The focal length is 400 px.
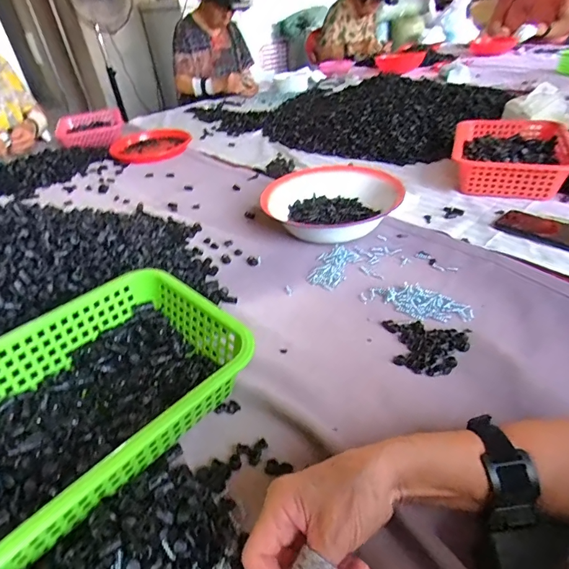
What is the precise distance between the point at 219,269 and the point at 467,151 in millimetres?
732

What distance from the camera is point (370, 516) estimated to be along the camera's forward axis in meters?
0.264

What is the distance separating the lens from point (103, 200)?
3.384 ft

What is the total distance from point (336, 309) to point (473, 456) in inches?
11.61

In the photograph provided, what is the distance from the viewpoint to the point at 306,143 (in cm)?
121.7

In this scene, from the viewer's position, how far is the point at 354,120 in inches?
47.71

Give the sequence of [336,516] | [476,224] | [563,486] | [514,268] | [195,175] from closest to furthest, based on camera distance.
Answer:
[336,516]
[563,486]
[514,268]
[476,224]
[195,175]

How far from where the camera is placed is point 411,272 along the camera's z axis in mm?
637

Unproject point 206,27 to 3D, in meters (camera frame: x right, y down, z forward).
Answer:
(-0.429, -1.416, 2.184)

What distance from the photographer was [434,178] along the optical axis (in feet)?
3.296

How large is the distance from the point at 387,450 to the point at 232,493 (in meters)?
0.162

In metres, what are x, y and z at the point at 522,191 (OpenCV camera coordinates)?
(0.513, -0.200, 0.853)

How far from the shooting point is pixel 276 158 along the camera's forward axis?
45.72 inches

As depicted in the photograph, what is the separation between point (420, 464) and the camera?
0.294 meters

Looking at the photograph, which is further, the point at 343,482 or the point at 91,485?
the point at 91,485

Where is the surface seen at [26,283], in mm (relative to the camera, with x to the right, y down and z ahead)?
(-332, -1, 510)

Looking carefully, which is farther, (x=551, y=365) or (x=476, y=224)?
(x=476, y=224)

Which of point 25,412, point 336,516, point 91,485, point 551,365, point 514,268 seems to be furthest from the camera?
point 514,268

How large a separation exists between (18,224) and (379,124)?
3.208 ft

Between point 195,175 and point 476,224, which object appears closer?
point 476,224

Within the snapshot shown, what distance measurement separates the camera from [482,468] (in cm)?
30.0

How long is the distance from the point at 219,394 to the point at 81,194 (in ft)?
2.992

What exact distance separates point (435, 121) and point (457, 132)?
147 millimetres
